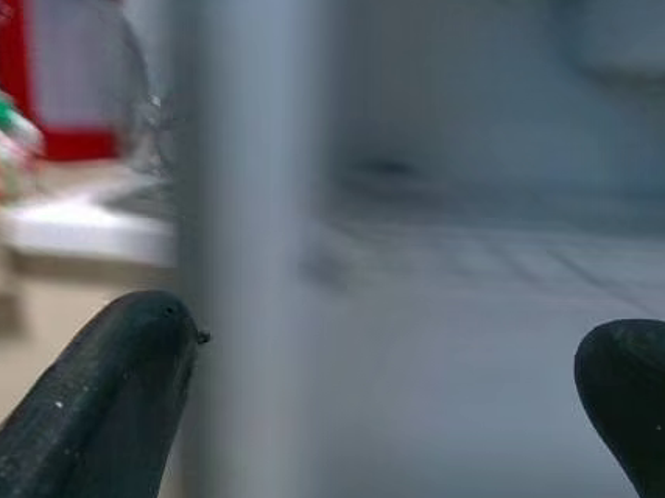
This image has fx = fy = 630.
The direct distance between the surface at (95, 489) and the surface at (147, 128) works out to 97.5 centimetres.
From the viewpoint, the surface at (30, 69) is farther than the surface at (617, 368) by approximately 76.8 centimetres.
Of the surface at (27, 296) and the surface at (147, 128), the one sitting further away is the surface at (147, 128).
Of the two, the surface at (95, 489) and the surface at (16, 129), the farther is the surface at (16, 129).
